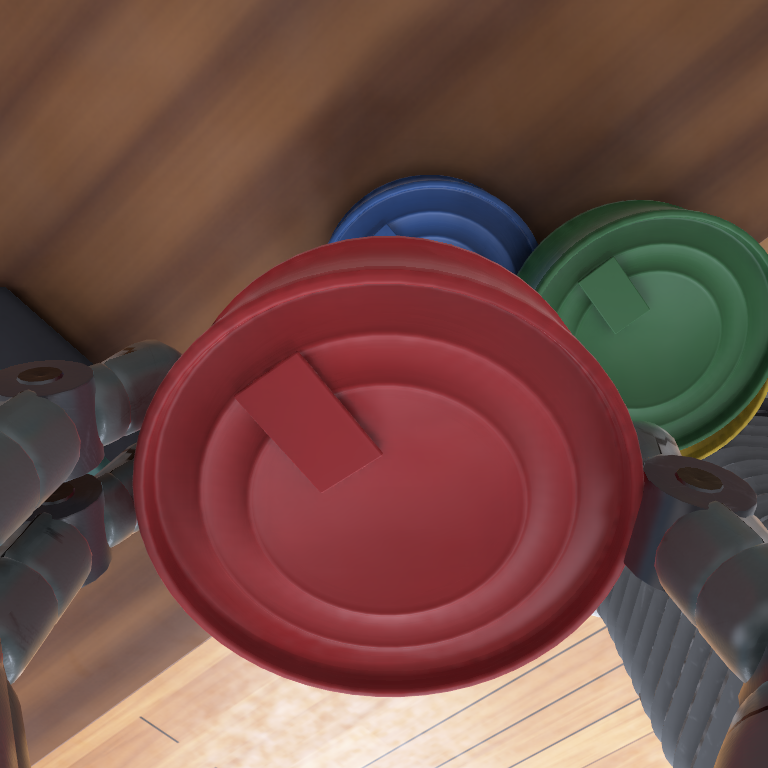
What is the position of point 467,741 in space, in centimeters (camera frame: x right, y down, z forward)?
(21.9, 93.7, 155.5)

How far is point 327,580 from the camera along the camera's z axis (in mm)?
118

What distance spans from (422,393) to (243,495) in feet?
0.127

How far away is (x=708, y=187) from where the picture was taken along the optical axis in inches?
9.54

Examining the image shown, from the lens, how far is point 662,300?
0.204 meters

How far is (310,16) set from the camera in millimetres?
218

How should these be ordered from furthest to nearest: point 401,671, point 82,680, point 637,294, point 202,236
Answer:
point 82,680
point 202,236
point 637,294
point 401,671

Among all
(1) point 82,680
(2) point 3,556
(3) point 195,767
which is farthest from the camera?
(3) point 195,767

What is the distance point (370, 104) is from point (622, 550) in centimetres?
19.1

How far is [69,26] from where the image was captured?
0.721 ft

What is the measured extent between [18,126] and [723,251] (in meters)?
0.265

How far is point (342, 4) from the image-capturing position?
0.712 feet

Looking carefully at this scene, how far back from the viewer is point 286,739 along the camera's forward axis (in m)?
1.551

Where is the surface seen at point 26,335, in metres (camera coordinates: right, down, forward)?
(-0.150, -0.020, 0.249)

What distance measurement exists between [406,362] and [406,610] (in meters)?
0.054

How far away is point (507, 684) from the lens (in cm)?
147.2

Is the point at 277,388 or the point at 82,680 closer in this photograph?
the point at 277,388

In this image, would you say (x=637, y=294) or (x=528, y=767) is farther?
(x=528, y=767)

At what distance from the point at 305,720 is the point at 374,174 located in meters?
1.607

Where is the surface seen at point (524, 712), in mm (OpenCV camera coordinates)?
(358, 837, 1512)

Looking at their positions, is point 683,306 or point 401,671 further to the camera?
point 683,306

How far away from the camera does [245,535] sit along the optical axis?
11.4 cm

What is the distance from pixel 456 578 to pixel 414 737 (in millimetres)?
1684
